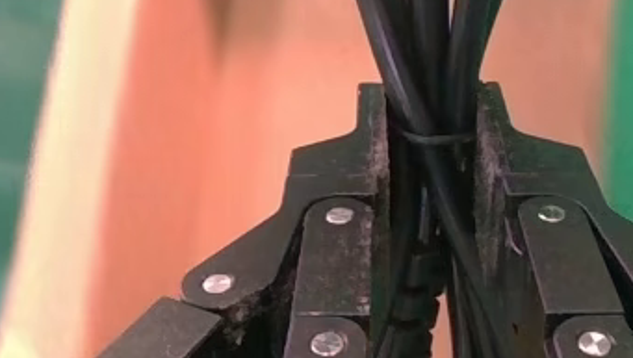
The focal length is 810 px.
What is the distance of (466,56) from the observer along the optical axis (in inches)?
5.50

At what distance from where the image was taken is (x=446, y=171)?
0.481 feet

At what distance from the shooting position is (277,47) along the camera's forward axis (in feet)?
1.112

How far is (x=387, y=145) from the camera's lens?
134 millimetres

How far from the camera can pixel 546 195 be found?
12.0cm

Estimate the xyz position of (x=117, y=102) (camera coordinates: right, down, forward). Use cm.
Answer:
(-7.3, -2.9, 30.5)

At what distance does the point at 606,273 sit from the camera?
103mm

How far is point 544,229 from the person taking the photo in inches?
4.44

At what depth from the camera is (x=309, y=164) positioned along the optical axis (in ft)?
0.436

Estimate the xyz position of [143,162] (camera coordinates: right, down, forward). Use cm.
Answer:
(-6.5, -0.7, 31.5)

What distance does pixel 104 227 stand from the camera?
298mm
